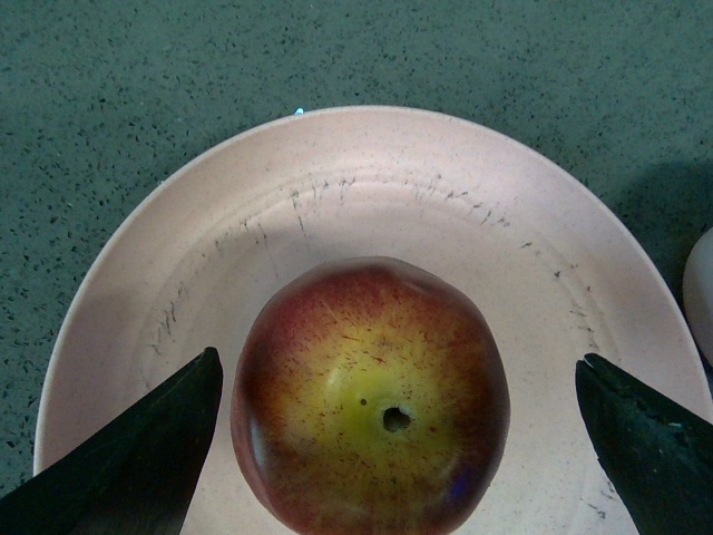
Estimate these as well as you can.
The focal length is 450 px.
* **measured fingertip distance to the apple @ (370, 406):** 10 mm
* **in-plane offset from the gripper axis to the plate @ (437, 192):** 28 mm right and 2 mm up
* **forward gap from the jaw tips along the approach axis to the plate @ (437, 192):** 112 mm
